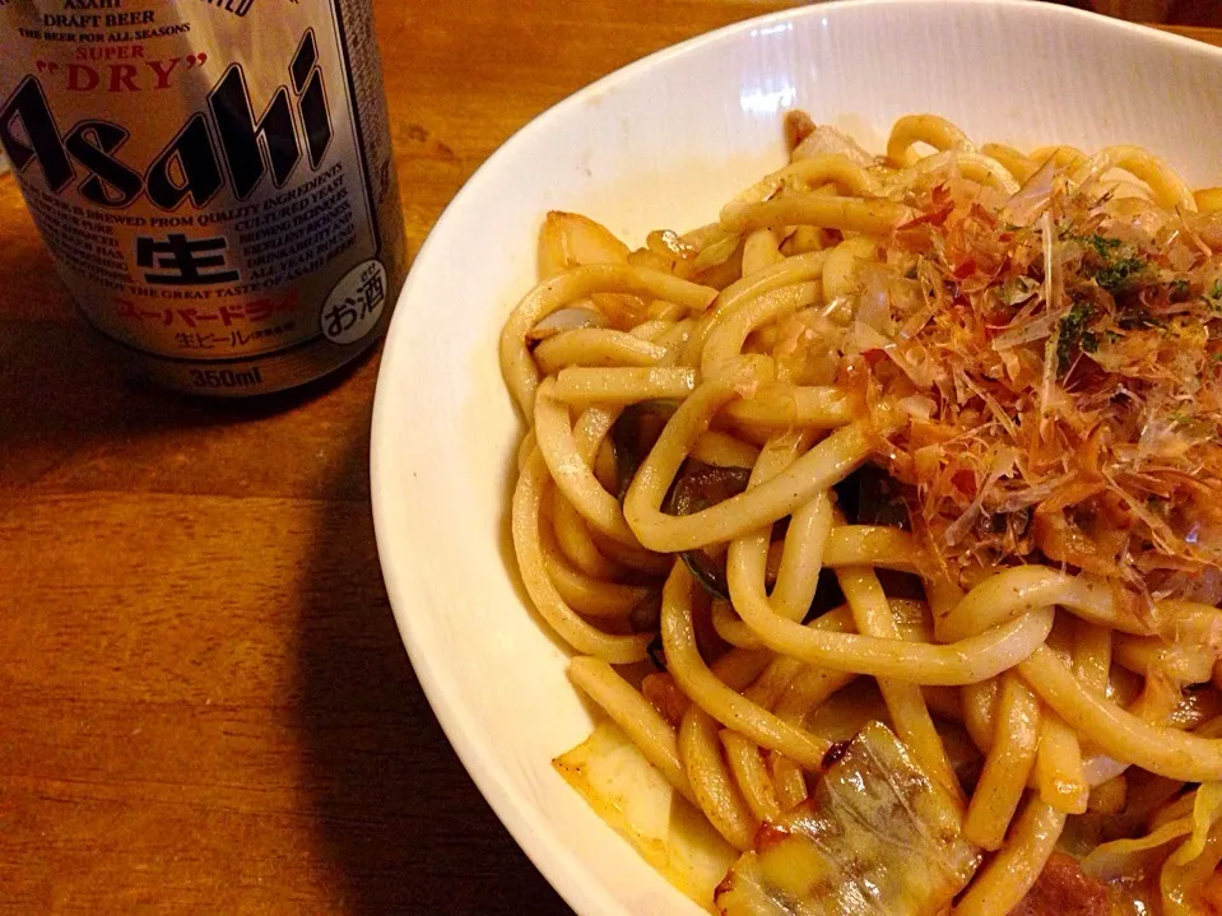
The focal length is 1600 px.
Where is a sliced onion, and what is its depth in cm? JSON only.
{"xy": [566, 322], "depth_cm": 30.9}
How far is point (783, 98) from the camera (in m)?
0.345
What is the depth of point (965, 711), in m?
0.262
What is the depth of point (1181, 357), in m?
0.258
